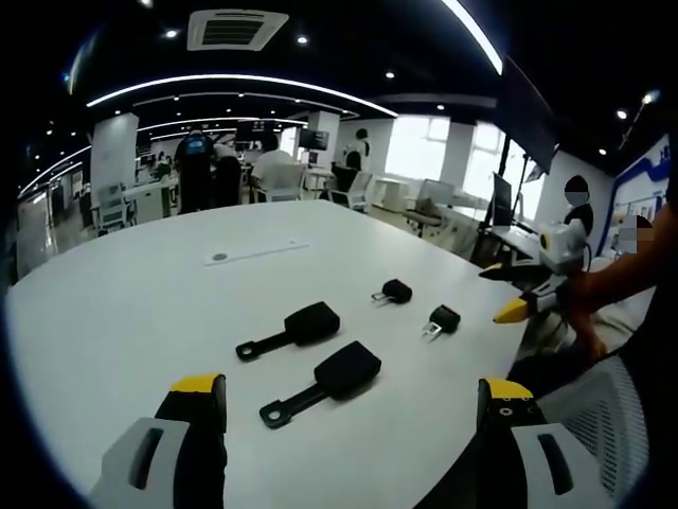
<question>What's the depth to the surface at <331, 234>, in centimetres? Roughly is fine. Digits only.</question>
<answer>73</answer>
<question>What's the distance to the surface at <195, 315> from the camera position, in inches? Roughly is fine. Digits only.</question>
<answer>12</answer>
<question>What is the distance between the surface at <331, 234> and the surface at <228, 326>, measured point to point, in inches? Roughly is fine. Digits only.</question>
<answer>19</answer>
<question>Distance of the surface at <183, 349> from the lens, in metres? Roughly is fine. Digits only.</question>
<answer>0.25</answer>
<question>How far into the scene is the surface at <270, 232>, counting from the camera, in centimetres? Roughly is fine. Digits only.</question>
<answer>68</answer>
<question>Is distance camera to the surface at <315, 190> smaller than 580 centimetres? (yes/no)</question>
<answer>yes</answer>
